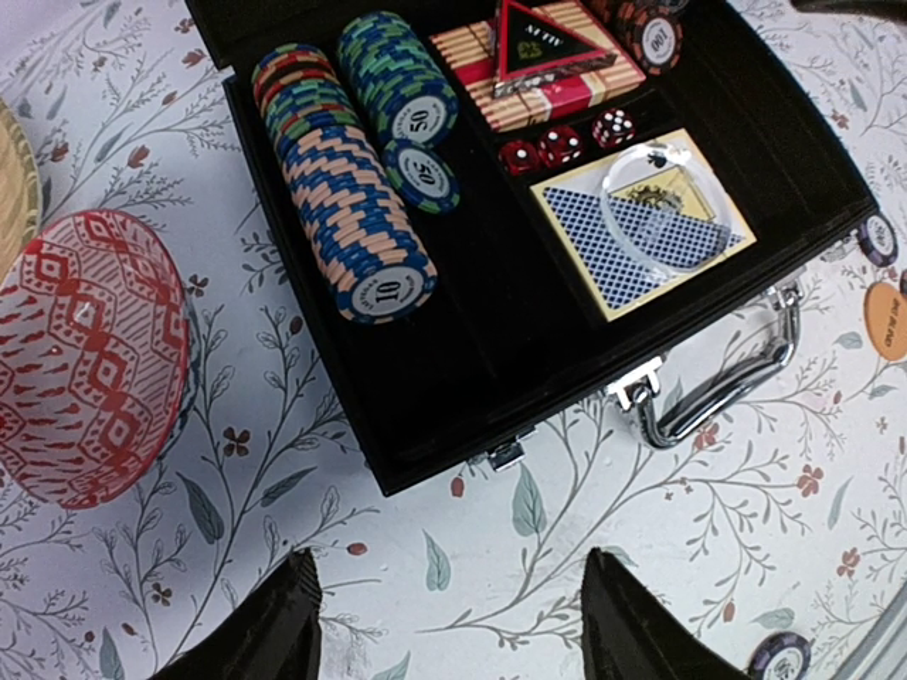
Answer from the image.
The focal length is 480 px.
[request] Determine whether the silver handle near (739, 381) is within 10 inches of the end-effector fingertips. Reply YES or NO.
[reply] YES.
[request] Quick one: depth of the red triangle near (587, 50)?
[reply] Around 7.8 inches.
[request] so is the red triangle near (587, 50) left of the tool tip or what
Reply YES or NO.
[reply] NO.
[request] Relative to the claw's center line in the wrist camera, how far up or down is the red triangle near (587, 50)?
[reply] 4.9 inches up.
